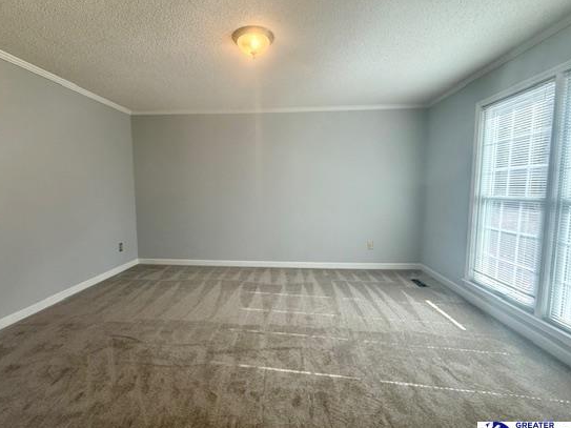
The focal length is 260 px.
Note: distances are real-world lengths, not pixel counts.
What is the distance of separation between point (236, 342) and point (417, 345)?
4.92ft

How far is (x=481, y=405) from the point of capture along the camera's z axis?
1.58 metres

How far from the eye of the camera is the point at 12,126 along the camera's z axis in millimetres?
2268

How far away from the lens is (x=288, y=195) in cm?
412

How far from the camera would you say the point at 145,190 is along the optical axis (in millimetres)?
4129

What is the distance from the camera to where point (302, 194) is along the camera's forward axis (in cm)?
411

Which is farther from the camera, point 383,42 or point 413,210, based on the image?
point 413,210

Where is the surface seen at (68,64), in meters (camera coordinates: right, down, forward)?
(-2.17, -1.49, 2.42)

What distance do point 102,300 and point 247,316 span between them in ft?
5.68

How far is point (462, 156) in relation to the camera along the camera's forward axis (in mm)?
3210

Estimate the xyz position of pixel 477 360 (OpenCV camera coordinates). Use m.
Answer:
(1.43, 1.09, 2.00)

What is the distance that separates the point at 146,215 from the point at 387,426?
4.14m

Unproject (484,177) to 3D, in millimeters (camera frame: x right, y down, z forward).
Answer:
(2150, -406, 2922)

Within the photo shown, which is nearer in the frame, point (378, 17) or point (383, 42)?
point (378, 17)

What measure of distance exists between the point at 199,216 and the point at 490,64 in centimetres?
409

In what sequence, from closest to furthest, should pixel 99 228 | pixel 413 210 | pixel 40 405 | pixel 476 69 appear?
pixel 40 405
pixel 476 69
pixel 99 228
pixel 413 210

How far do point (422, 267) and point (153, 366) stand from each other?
150 inches

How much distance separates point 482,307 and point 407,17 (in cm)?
283

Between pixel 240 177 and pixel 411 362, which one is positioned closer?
pixel 411 362

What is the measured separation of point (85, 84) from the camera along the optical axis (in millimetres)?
2906

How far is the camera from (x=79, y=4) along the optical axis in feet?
5.34

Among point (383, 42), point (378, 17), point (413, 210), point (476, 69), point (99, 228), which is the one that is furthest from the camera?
point (413, 210)

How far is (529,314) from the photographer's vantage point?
2.29m
